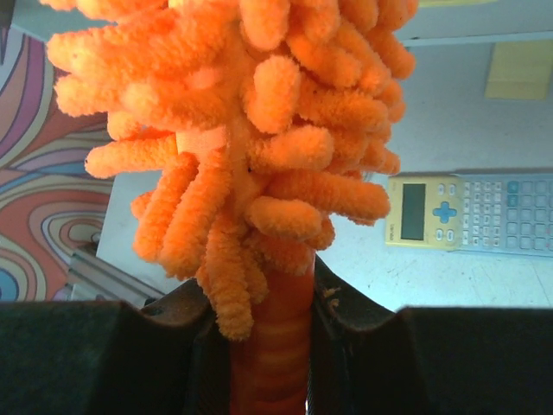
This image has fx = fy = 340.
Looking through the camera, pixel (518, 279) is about thirty-three centimetres away.
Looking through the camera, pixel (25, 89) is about fifty-one centimetres away.
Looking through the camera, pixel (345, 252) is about forty-one centimetres away.
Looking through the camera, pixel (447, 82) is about thirty-seven centimetres away.
